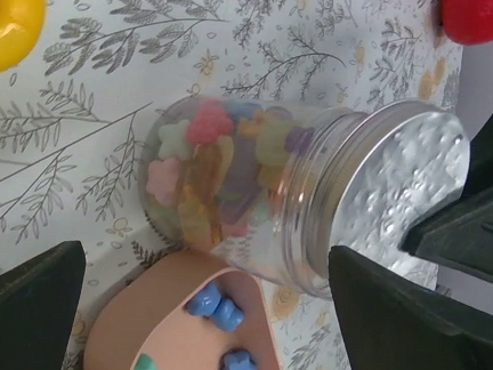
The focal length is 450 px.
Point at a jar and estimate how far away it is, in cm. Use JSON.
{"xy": [261, 185], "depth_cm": 18.6}
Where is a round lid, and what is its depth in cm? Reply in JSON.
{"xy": [402, 167], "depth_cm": 18.0}
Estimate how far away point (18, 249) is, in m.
0.192
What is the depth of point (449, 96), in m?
0.537
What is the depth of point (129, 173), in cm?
22.5
